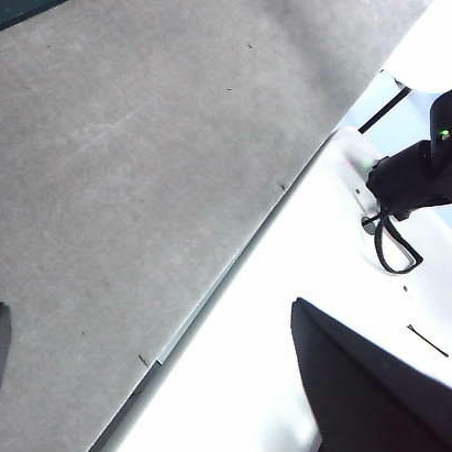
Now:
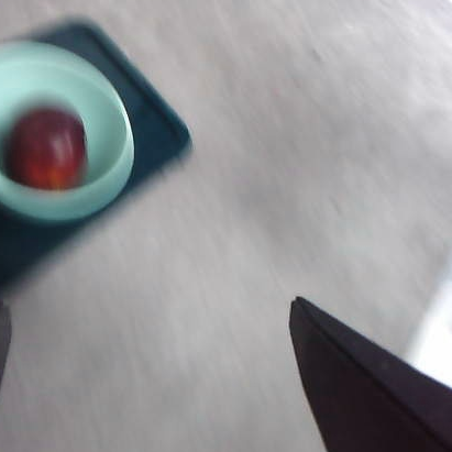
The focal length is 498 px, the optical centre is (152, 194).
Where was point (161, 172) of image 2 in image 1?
out of view
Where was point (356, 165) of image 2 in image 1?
[271, 18]
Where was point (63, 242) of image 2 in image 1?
out of view
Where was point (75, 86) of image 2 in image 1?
out of view
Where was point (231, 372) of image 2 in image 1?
[149, 160]
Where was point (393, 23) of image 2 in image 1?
out of view
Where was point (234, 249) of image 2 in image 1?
[155, 64]
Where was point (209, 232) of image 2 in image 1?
[132, 47]
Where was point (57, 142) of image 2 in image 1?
out of view
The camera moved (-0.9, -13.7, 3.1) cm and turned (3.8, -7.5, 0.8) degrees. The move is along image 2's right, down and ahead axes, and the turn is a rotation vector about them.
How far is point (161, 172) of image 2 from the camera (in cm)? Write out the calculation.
In image 1: out of view, so can't triangulate
Depth by eye ≈ 43.7 cm
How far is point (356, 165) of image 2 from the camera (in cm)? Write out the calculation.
In image 1: (271, 18)
Lens distortion: small
Corrected for the turn = (271, 18) rotated by (-3.8, 7.5, -0.8) degrees = (337, 46)
Disparity in y = 46 − 165 = -119 px
Pixels from centre = 46 − 194 = -148 px
Depth = (focal length × move down − pixels from centre × move ahead) / disparity = (498 × (-13.7) − (-148) × 3.1) / (-119) = (-6822.6 − (-458.8)) / (-119) = -6363.8 / (-119) = 53.5 cm
